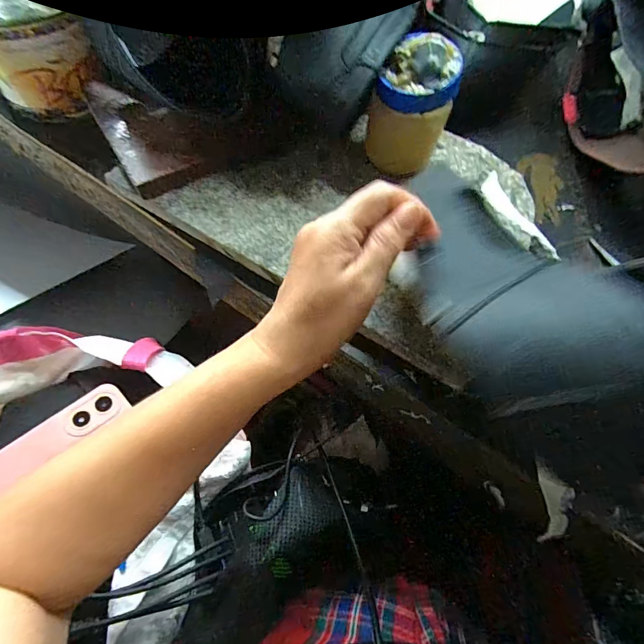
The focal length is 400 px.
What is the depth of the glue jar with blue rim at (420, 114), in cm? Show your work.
Edge pixels: (435, 32), (385, 175)
Real size ~ 14.7 cm
Apparent size = sqrt((435 - 385)**2 + (175 - 32)**2) = 151 px
Distance from the camera = focal length * real size / apparent size = 400 * 14.7 / 151 = 38.9 cm
